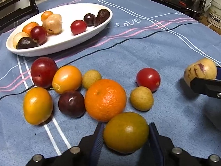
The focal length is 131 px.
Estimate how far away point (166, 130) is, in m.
0.137
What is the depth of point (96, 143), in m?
0.090
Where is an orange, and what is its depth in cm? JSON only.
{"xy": [105, 99], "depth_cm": 12.2}
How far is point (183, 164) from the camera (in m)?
0.061
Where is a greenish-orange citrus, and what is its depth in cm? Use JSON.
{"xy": [125, 132], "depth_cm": 10.1}
